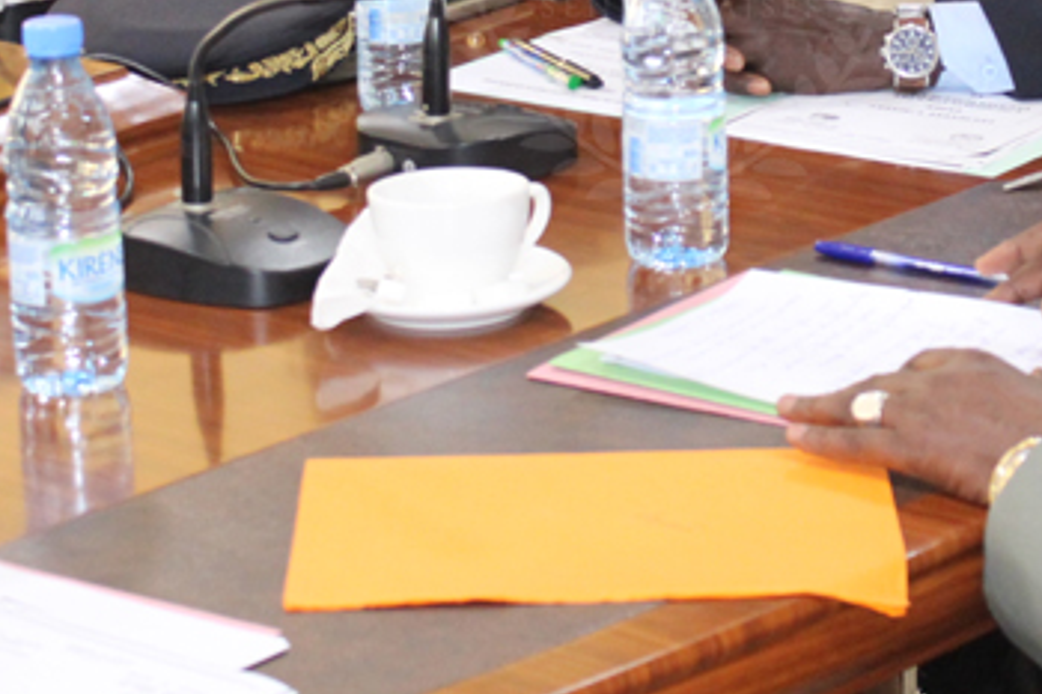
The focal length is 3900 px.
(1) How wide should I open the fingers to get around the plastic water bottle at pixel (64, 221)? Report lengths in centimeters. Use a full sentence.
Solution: For the plastic water bottle at pixel (64, 221), the width is 6.5 centimeters.
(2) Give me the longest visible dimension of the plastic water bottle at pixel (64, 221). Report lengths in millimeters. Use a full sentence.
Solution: The object referred to as the plastic water bottle at pixel (64, 221) is roughly 224 millimeters long.
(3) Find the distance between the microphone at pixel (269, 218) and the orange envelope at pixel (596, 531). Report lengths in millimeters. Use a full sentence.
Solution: In the real scene, the microphone at pixel (269, 218) and the orange envelope at pixel (596, 531) are separated by 470 millimeters, point to point.
